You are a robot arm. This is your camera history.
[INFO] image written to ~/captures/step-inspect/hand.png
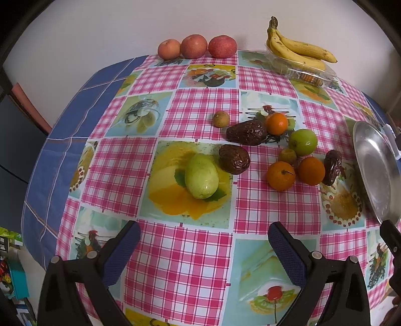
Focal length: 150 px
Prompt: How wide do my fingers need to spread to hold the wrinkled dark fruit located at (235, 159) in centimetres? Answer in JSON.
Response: {"estimate_cm": 3.7}

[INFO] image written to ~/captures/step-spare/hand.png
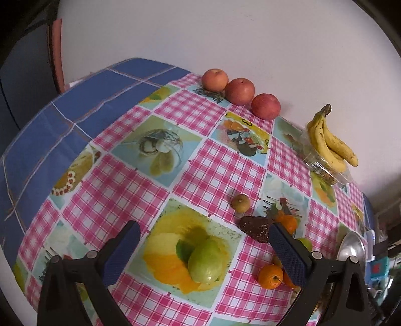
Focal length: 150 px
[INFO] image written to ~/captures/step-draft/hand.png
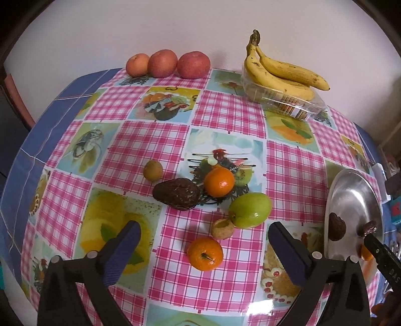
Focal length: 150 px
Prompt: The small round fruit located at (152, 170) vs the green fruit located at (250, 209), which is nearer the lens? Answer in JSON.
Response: {"estimate": "green fruit"}

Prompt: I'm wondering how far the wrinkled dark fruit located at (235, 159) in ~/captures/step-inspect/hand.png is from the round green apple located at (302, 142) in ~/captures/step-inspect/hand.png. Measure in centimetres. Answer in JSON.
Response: {"estimate_cm": 9.9}

